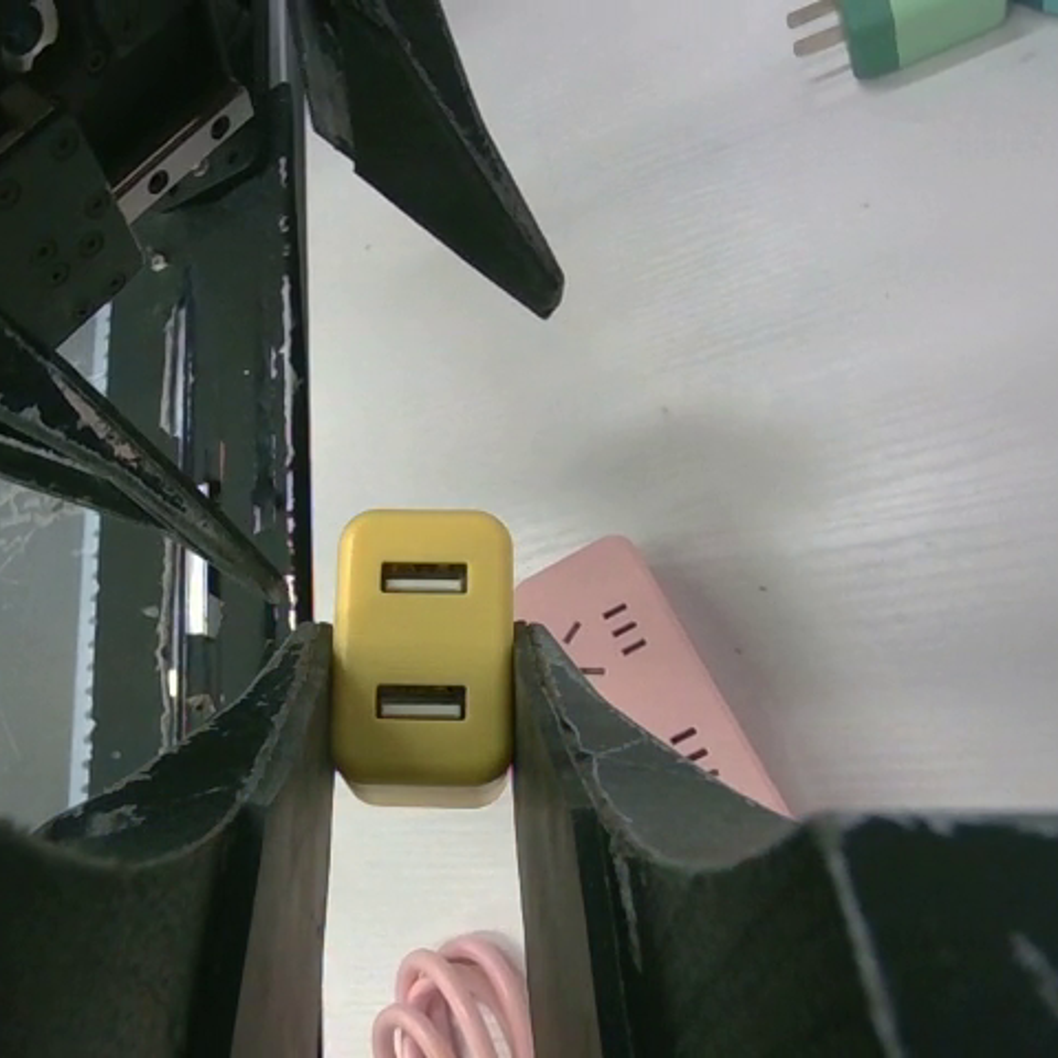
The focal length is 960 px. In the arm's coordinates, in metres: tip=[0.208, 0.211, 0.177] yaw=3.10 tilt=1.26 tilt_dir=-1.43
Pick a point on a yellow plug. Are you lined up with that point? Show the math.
Yellow plug: pixel (422, 721)
Where the gripper would land, going straight down: (423, 639)
Offset right in the picture ≈ 0.008 m
Offset up in the picture ≈ -0.016 m
Picture right, in the arm's axes = (cos(yaw), sin(yaw)) = (cos(3.10), sin(3.10)) = (-0.999, 0.042)
Picture up, in the arm's axes = (-sin(yaw), cos(yaw)) = (-0.042, -0.999)
Move = offset right · picture right + offset up · picture up = 0.008 · (-0.999, 0.042) + (-0.016) · (-0.042, -0.999) = (-0.007, 0.016) m
Target = tip + move = (0.208, 0.211) + (-0.007, 0.016) = (0.201, 0.227) m
Length of the move = √((-0.007)² + 0.016²) = 0.017 m
Lined up (within 0.02 m)? 0.017 < 0.02, so yes
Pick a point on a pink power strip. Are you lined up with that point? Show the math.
Pink power strip: pixel (591, 596)
Where the gripper would land, going straight down: (423, 639)
Offset right in the picture ≈ -0.022 m, after correcting for the viewing angle (in raw pixels, the point is right of the landing spot)
Offset up in the picture ≈ 0.042 m
Picture right, in the arm's axes = (cos(yaw), sin(yaw)) = (cos(3.10), sin(3.10)) = (-0.999, 0.042)
Picture up, in the arm's axes = (-sin(yaw), cos(yaw)) = (-0.042, -0.999)
Move = offset right · picture right + offset up · picture up = -0.022 · (-0.999, 0.042) + 0.042 · (-0.042, -0.999) = (0.020, -0.043) m
Target = tip + move = (0.208, 0.211) + (0.020, -0.043) = (0.228, 0.168) m
Length of the move = √(0.020² + (-0.043)²) = 0.047 m
Lined up (within 0.02 m)? 0.047 ≥ 0.02, so no
